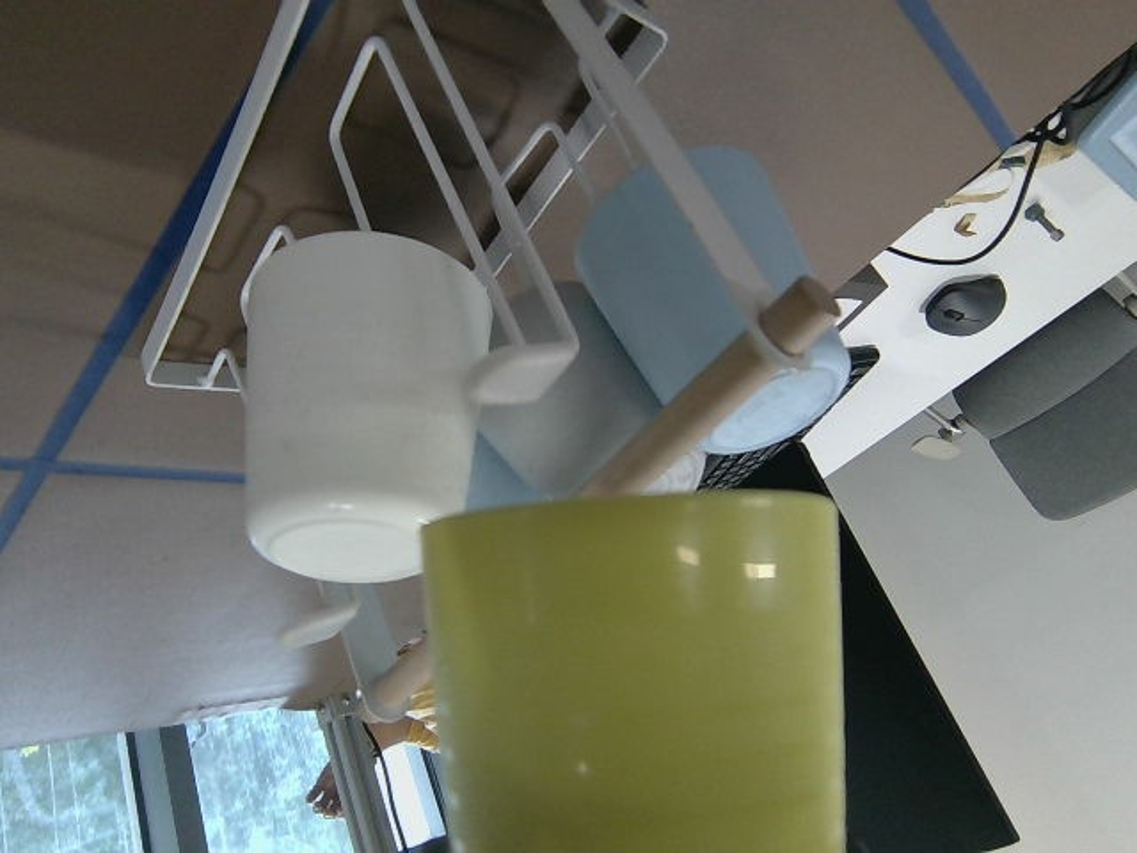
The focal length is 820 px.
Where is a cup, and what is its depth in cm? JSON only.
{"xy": [636, 649], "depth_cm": 8.6}
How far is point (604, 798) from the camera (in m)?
0.087
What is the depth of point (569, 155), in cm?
34.4
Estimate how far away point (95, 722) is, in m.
0.674
